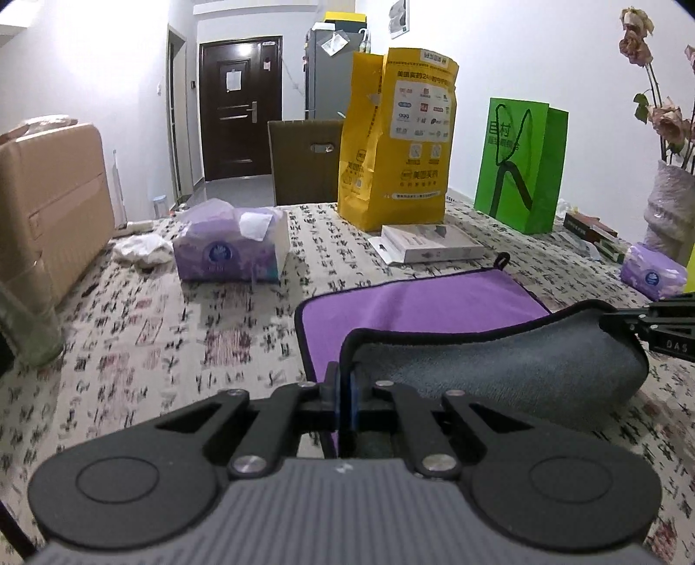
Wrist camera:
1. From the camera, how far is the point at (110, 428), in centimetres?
18.8 centimetres
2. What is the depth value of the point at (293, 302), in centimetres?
35.1 centimetres
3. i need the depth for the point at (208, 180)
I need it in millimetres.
4147 millimetres
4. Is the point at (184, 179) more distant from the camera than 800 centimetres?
No
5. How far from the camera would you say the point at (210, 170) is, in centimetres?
410.6 centimetres
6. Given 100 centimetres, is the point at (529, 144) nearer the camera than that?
Yes
